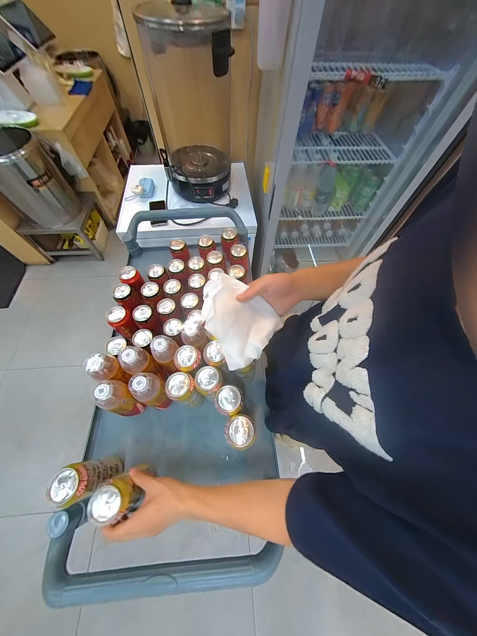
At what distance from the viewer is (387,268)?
24.7 centimetres

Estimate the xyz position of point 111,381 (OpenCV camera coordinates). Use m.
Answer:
(-0.287, 0.145, 0.470)

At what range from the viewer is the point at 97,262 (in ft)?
6.292

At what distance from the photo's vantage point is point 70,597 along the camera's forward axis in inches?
13.12

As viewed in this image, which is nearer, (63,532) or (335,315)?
(335,315)

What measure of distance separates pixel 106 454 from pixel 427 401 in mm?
657

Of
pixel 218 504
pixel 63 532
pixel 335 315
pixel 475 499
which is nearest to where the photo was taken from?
pixel 475 499

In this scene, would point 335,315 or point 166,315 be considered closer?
point 335,315

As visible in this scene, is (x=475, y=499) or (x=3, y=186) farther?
(x=3, y=186)

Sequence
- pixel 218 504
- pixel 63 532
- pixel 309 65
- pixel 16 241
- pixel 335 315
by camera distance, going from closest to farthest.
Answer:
pixel 335 315 < pixel 218 504 < pixel 63 532 < pixel 309 65 < pixel 16 241

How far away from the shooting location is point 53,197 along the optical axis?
1429 millimetres

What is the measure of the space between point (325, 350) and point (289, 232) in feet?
3.343

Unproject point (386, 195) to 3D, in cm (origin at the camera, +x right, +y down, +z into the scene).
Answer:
(66.5, -54.9, 92.9)

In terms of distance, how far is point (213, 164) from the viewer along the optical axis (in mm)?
960

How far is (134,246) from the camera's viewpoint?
82.2 cm

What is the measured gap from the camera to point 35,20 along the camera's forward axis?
1447 millimetres

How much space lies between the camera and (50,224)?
60.25 inches

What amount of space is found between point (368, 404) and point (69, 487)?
0.524 metres

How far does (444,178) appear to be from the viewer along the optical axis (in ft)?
2.448

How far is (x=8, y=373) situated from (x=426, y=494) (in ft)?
6.557

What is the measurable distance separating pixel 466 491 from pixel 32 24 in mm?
3046

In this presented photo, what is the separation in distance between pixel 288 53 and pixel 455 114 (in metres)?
0.554

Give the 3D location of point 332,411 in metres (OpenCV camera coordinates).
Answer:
(0.127, 0.126, 0.281)
